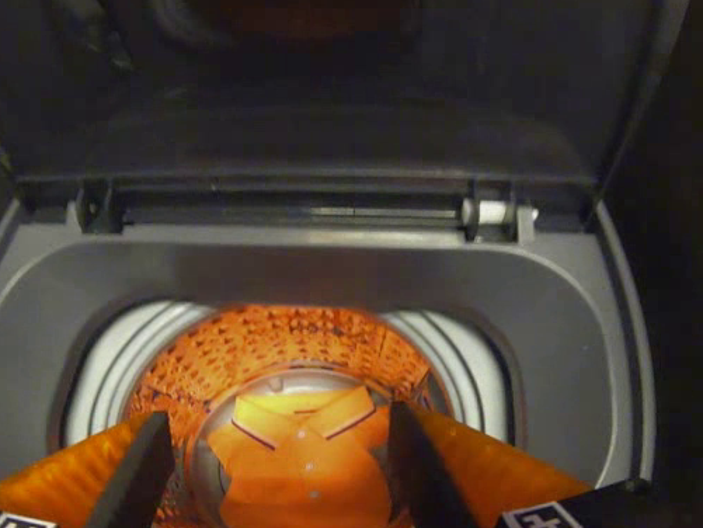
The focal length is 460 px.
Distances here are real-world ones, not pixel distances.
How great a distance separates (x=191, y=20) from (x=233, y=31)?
0.063 feet

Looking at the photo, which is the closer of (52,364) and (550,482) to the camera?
(550,482)

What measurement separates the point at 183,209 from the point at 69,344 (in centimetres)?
14.0

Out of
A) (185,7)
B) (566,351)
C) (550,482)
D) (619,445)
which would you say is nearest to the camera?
(550,482)

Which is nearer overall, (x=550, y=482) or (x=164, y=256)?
(x=550, y=482)

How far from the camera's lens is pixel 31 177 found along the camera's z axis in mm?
227

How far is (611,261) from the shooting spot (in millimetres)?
218

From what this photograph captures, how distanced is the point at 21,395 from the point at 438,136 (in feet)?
0.987

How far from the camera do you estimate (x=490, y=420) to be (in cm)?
25.2

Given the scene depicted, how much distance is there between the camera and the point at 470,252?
0.230 metres

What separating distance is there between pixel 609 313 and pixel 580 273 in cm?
2.9

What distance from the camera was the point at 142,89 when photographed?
7.37 inches

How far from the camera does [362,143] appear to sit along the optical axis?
21.5cm

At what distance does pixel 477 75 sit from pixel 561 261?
114 millimetres

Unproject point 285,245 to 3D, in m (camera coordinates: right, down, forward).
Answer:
(-0.034, -0.011, 0.239)

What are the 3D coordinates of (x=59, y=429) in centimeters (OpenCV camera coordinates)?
(-19.7, 13.8, 25.5)

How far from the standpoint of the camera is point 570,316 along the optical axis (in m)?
0.217

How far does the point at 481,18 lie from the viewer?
155 millimetres

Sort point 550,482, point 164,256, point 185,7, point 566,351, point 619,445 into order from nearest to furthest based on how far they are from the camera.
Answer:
point 550,482, point 185,7, point 619,445, point 566,351, point 164,256

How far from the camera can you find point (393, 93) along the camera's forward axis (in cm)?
19.0

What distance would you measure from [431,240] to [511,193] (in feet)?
0.167

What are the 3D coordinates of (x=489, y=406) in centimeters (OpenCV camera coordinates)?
(8.5, 9.7, 25.6)
